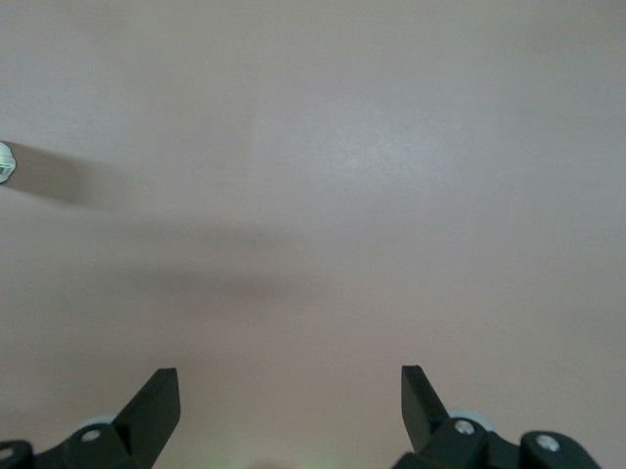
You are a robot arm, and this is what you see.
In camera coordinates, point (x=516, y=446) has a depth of 10 cm.
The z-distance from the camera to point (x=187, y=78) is 60 cm.
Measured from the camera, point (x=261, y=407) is 68 cm away.
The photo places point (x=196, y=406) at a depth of 67 cm.
